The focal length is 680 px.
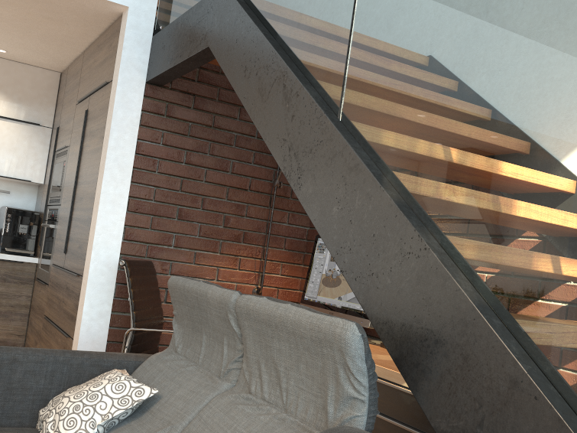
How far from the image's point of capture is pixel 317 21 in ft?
7.51

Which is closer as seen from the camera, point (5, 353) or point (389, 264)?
point (389, 264)

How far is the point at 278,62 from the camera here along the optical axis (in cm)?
240

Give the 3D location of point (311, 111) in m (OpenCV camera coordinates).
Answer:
(0.07, -0.33, 2.14)

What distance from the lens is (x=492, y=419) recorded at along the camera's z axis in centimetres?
131

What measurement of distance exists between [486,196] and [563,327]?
0.35 m

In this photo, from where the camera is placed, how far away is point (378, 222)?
1733mm

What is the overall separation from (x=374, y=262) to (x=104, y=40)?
10.5ft

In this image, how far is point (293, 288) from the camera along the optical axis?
4.40 m

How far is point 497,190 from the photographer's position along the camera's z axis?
4.77 ft

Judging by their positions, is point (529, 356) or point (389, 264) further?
point (389, 264)

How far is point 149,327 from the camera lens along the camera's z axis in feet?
11.9

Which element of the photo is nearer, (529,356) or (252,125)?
(529,356)

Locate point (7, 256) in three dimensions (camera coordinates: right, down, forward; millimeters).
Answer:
(-2182, 311, 5239)

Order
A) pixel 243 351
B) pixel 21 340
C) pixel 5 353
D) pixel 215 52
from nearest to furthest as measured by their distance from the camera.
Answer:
pixel 243 351 → pixel 5 353 → pixel 215 52 → pixel 21 340

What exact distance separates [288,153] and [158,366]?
3.00 ft

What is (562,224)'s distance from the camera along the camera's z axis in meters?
1.29

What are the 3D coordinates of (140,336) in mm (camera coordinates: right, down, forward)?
(-769, 620, 3492)

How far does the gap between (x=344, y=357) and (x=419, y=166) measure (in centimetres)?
51

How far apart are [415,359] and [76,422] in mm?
1181

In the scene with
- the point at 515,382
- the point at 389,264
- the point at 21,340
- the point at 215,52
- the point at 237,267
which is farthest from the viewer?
the point at 21,340

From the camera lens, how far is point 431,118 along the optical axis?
1684mm

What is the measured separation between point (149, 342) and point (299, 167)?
1930 millimetres
